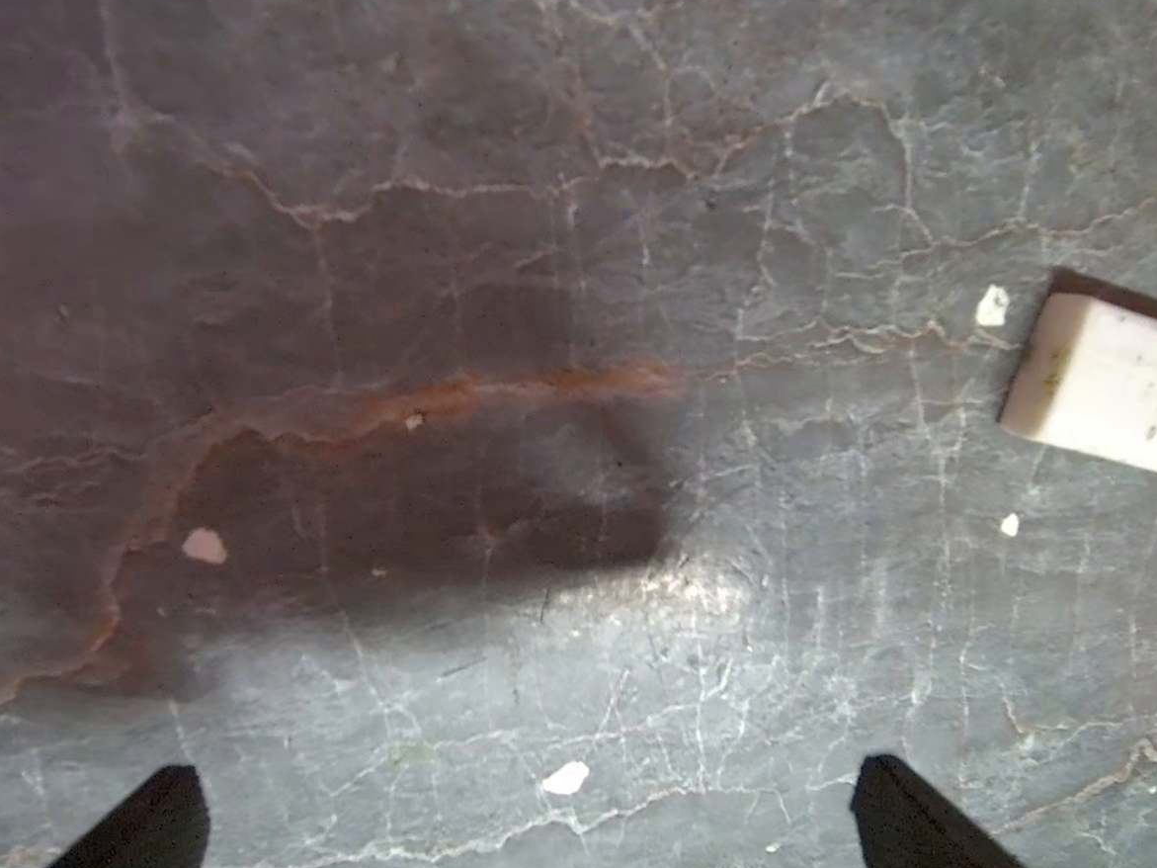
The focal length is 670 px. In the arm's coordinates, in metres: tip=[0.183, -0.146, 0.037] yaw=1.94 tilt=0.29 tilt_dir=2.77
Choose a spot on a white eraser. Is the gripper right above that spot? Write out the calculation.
White eraser: pixel (1131, 390)
Spot straight below the gripper: (498, 668)
Gap right in the picture: about 0.116 m
Gap up in the picture: about 0.046 m
Picture right, in the arm's axes = (cos(yaw), sin(yaw)) = (cos(1.94), sin(1.94)) = (-0.361, 0.933)
Picture up, in the arm's axes = (-sin(yaw), cos(yaw)) = (-0.933, -0.361)
Move = gap right * picture right + gap up * picture up = 0.116 * (-0.361, 0.933) + 0.046 * (-0.933, -0.361) = (-0.085, 0.092) m
Goal = tip + move = (0.183, -0.146) + (-0.085, 0.092) = (0.098, -0.054) m
Length of the move = sqrt((-0.085)^2 + 0.092^2) = 0.125 m
Lined up (within 0.02 m)? 0.125 >= 0.02, so no
